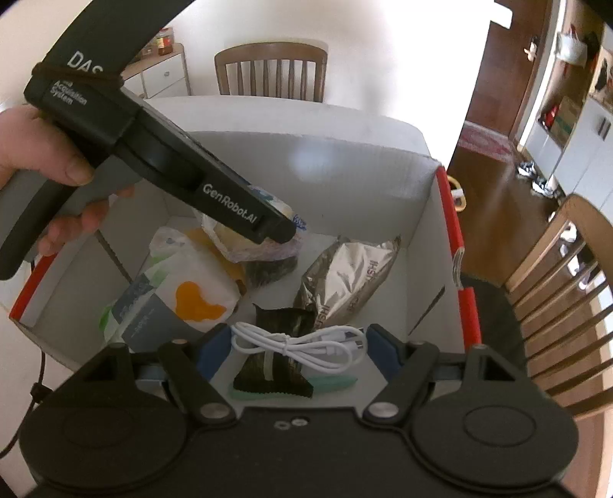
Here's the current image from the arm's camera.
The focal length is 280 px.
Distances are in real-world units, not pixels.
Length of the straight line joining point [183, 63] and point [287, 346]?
A straight line from point [183, 63] to point [287, 346] would be 145.2 cm long.
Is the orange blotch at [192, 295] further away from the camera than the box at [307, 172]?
No.
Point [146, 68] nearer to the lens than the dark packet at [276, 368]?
No.
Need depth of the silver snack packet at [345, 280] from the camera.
The silver snack packet at [345, 280] sits 20.6 cm from the camera.
